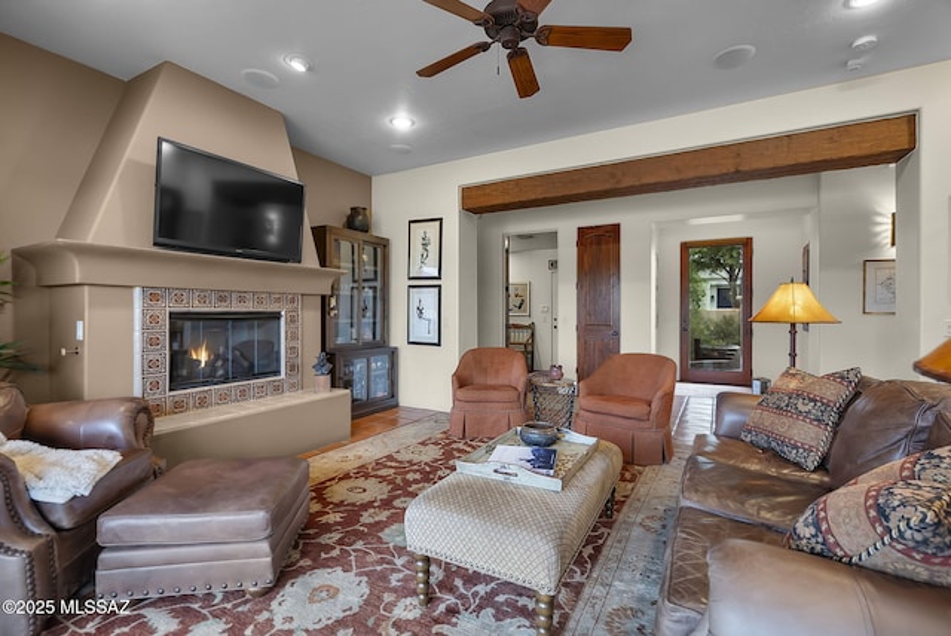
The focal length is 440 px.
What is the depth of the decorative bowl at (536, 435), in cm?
231.8
